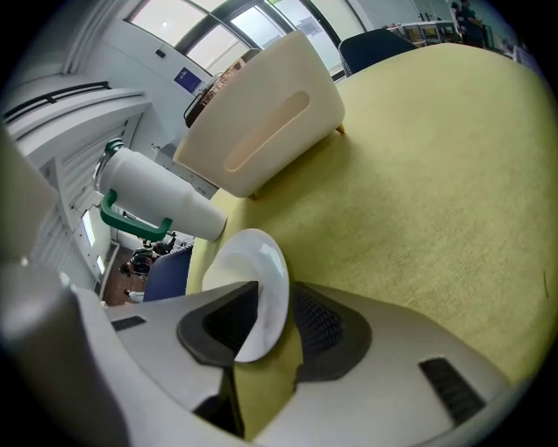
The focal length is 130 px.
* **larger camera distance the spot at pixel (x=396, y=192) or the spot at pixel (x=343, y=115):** the spot at pixel (x=343, y=115)
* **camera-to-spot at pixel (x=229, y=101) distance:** 9.2 cm
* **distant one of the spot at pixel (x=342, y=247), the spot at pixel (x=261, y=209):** the spot at pixel (x=261, y=209)
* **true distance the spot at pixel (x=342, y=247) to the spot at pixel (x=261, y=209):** 12.7 cm
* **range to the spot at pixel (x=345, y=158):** 13.3 cm
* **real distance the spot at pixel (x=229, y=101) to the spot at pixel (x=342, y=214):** 14.8 cm
